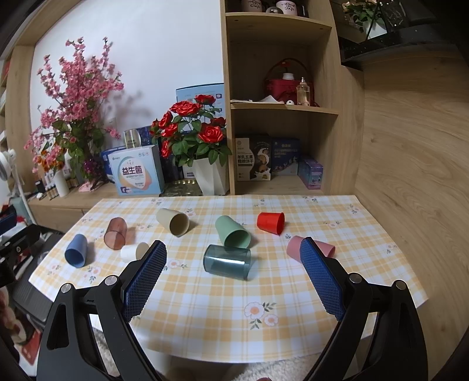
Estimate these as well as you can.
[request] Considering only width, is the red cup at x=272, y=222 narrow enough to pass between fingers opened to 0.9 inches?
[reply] no
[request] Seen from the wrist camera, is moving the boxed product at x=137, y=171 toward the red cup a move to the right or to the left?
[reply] right
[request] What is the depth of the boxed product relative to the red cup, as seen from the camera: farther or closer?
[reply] farther
